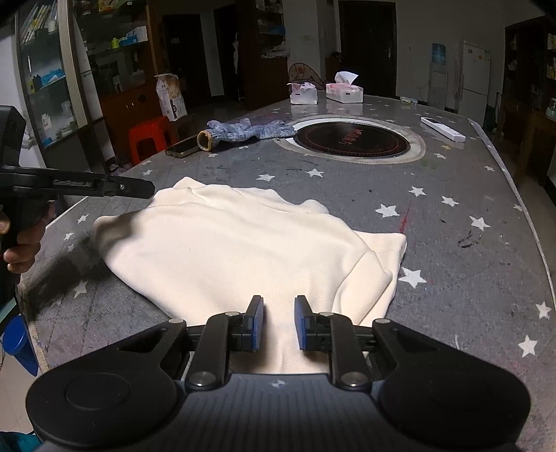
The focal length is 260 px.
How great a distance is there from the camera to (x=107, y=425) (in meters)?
0.034

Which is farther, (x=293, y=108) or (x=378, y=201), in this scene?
(x=293, y=108)

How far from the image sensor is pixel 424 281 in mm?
191

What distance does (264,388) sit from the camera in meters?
0.054

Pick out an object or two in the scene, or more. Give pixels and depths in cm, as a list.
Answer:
- blue knitted glove (243, 130): 49.1 cm
- grey star-patterned table (469, 278): 18.6 cm
- round dark hotplate (351, 139): 47.1 cm
- white remote (443, 128): 49.5 cm
- cream sweatshirt (243, 250): 19.0 cm
- red stool (149, 134): 170.3 cm

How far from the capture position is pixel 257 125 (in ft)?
1.706

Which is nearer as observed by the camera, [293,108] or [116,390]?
[116,390]

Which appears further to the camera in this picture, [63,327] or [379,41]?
[379,41]

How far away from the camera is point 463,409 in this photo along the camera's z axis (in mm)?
37

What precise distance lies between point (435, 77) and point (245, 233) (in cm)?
493.6

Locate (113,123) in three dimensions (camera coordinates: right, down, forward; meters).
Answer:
(-1.343, -0.955, 1.634)

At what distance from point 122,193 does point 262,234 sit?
149mm

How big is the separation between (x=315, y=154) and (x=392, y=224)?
204 millimetres

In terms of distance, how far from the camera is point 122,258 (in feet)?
0.688

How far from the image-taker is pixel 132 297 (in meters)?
0.202

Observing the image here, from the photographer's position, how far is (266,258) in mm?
181

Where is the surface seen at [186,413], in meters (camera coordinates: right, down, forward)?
(-0.019, 0.037, 0.044)

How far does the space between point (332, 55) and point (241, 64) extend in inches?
63.95
